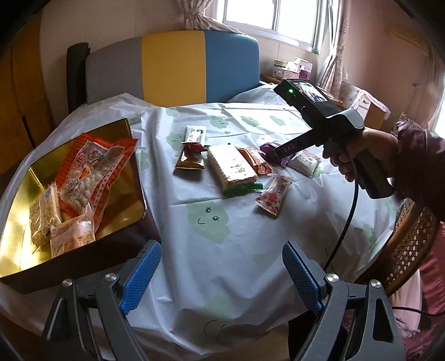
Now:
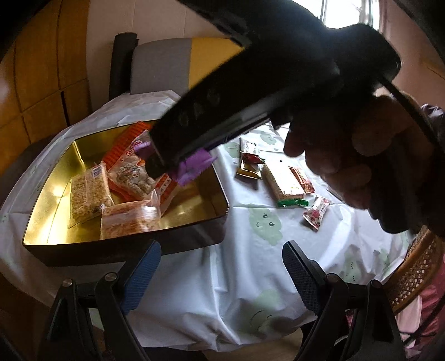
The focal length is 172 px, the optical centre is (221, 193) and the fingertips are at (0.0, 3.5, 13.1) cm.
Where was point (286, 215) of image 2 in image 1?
[234, 204]
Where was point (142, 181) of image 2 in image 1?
[81, 195]
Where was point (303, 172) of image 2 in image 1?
[257, 152]
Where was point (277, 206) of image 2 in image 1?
[223, 196]
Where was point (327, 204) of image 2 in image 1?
[287, 183]
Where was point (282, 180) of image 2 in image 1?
[226, 165]
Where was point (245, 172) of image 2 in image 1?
[185, 164]
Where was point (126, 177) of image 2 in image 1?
[69, 194]
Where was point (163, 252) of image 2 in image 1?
[103, 266]
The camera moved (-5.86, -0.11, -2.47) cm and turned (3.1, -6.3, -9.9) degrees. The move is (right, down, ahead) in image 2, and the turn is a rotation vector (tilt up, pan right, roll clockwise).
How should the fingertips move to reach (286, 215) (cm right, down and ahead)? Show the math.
In image 1: (234, 204)
Lens distortion: too large to triangulate
Estimated depth: about 24.1 cm
Right of the camera: about 9.7 cm
Down from the camera: about 3.2 cm
Offset = (right, down, depth) - fingertips = (9.7, 3.2, 24.1) - (0.0, 3.5, 13.1) = (9.7, -0.3, 11.0) cm
Between the fingers? no
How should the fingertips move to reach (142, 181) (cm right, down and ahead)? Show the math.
In image 1: (81, 195)
Lens distortion: too large to triangulate
Estimated depth: about 22.1 cm
Right of the camera: about -11.0 cm
Down from the camera: about -1.7 cm
Offset = (right, down, depth) - fingertips = (-11.0, -1.7, 22.1) - (0.0, 3.5, 13.1) = (-11.0, -5.2, 9.0) cm
Between the fingers? no
